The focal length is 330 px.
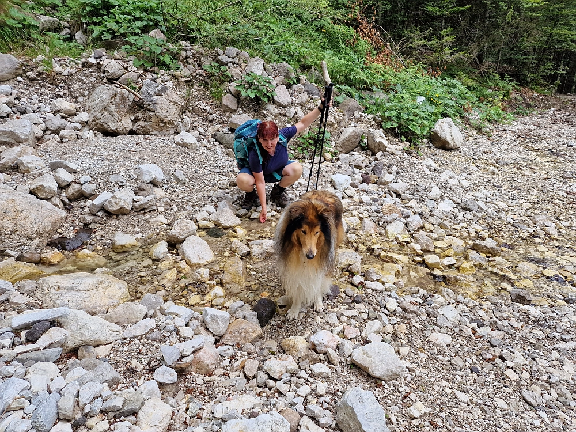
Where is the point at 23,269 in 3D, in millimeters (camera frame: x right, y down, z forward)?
(-2572, 523, 3166)

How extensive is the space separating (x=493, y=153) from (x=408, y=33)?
6401mm

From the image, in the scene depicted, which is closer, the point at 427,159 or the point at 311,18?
the point at 427,159

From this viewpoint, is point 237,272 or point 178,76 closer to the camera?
point 237,272

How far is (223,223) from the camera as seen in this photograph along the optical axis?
4391mm

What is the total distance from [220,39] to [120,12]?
1966 mm

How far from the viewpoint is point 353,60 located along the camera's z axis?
8242mm

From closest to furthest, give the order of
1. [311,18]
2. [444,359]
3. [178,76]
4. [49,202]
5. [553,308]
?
1. [444,359]
2. [553,308]
3. [49,202]
4. [178,76]
5. [311,18]

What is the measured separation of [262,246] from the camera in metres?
4.01

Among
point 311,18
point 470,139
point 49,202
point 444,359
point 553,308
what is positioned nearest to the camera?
point 444,359

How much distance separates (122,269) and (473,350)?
11.4 feet

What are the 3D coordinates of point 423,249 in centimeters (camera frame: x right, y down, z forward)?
(172, 43, 414)

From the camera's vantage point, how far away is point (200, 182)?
514cm

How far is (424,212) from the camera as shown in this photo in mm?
4859

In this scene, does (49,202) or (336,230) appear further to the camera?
(49,202)

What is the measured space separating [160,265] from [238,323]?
132 cm

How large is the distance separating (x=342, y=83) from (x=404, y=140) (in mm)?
2157

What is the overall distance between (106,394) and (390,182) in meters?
4.85

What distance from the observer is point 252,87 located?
633cm

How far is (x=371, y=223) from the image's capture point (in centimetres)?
453

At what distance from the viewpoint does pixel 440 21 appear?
12.3 metres

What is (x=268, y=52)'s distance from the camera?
724 cm

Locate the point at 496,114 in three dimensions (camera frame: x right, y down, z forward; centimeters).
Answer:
(640, -311, 1001)
